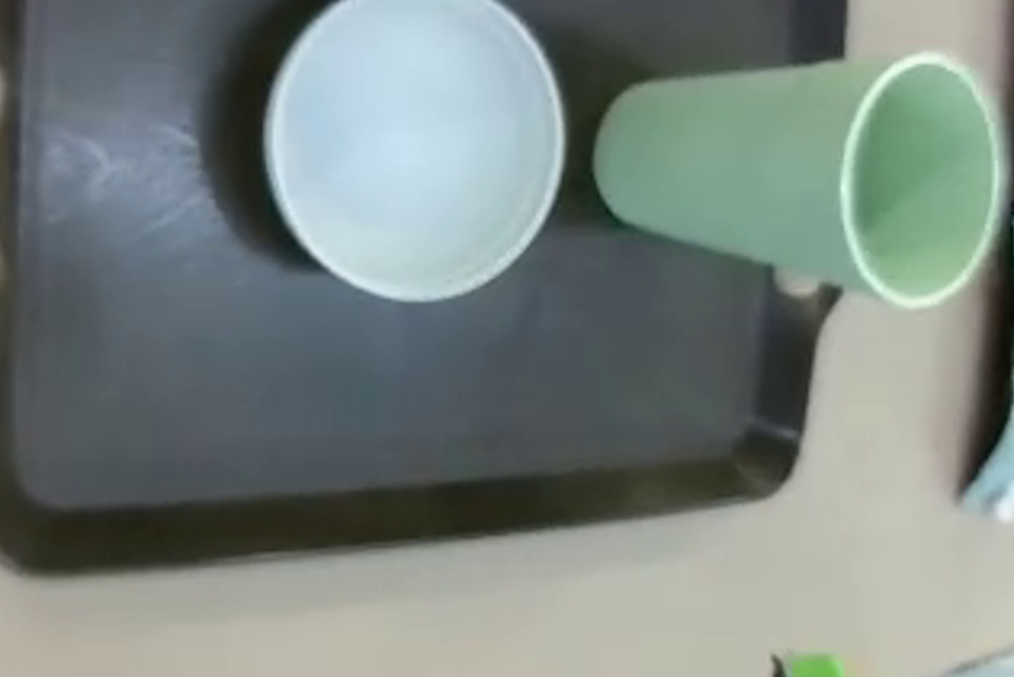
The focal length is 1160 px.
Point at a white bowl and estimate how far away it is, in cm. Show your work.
Location: (415, 133)
Opposite edges: (267, 139), (563, 139)
Size in the image = 563 - 267 = 296 px
Real size: about 12.2 cm
Distance = focal length * real size / size in the image = 1160 * 12.2 / 296 = 47.8 cm
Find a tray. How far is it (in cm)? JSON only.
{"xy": [187, 396], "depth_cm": 45.7}
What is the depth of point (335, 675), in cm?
52.6
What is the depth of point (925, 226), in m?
0.434
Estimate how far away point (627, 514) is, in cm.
57.5
